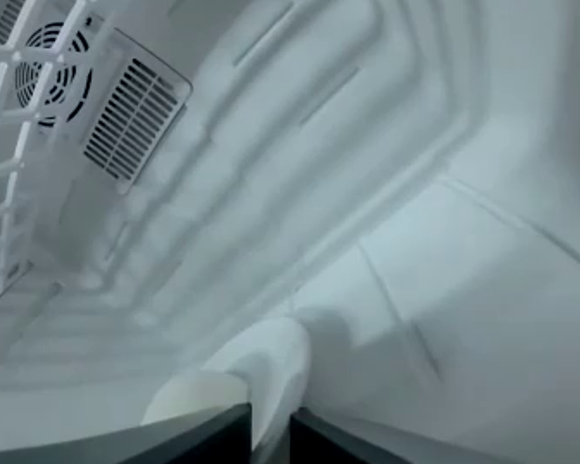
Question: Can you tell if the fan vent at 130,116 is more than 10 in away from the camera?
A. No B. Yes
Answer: A

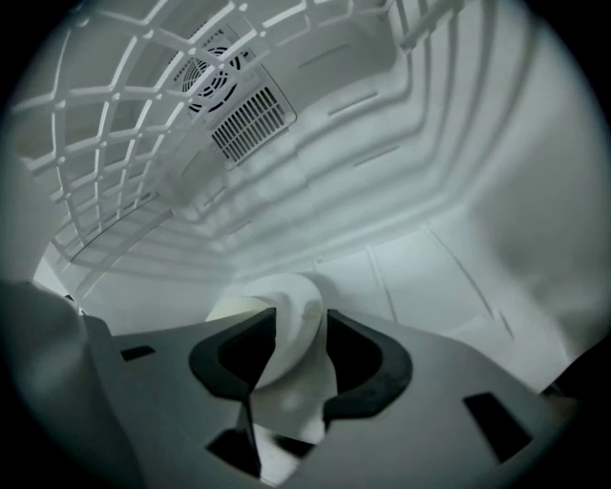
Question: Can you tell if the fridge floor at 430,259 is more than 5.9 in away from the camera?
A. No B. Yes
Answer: A

